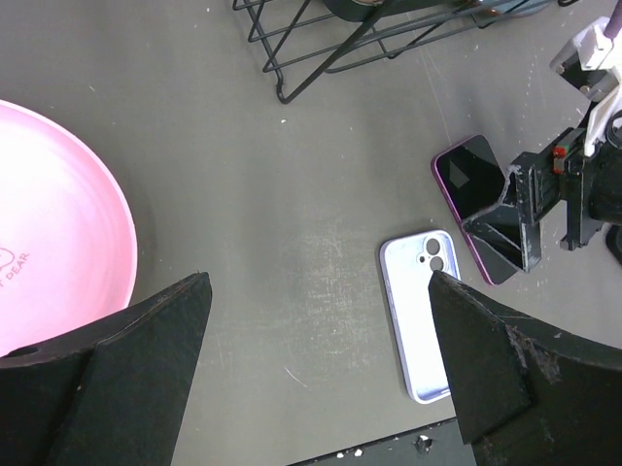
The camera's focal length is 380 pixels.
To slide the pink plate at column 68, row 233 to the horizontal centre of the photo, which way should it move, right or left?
right
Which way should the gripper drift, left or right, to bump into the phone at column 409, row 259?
right
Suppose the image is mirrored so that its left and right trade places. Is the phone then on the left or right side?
left
